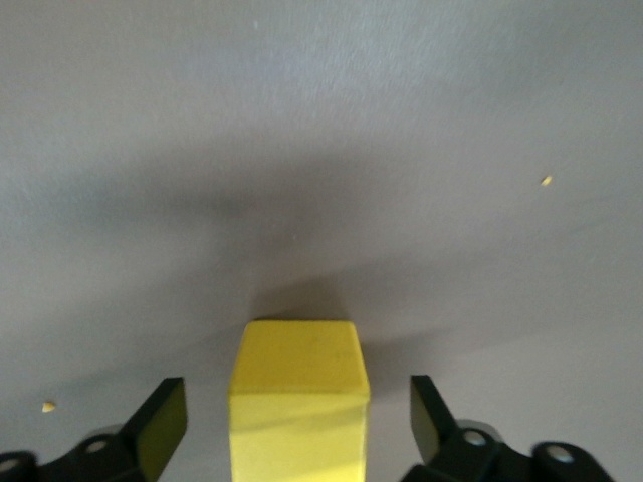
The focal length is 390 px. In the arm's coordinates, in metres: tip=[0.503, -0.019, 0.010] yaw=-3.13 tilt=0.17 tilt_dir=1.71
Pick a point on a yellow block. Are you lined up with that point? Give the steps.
Yellow block: at (297, 401)
Spot straight below the gripper: (298, 384)
Error right in the image ≈ 0.001 m
Error up in the image ≈ 0.018 m (as if seen from straight overhead; perspective puts the point's pixel below the landing spot)
Image right, in the arm's axes = (cos(yaw), sin(yaw)) = (cos(-3.13), sin(-3.13)) = (-1.000, -0.012)
Image up, in the arm's axes = (-sin(yaw), cos(yaw)) = (0.012, -1.000)
Move = error right * image right + error up * image up = 0.001 * (-1.000, -0.012) + 0.018 * (0.012, -1.000) = (-0.001, -0.018) m
Target = tip + move = (0.503, -0.019) + (-0.001, -0.018) = (0.502, -0.037) m
Distance to move = sqrt((-0.001)^2 + (-0.018)^2) = 0.018 m
Lined up (within 0.02 m)? 0.018 < 0.02, so yes
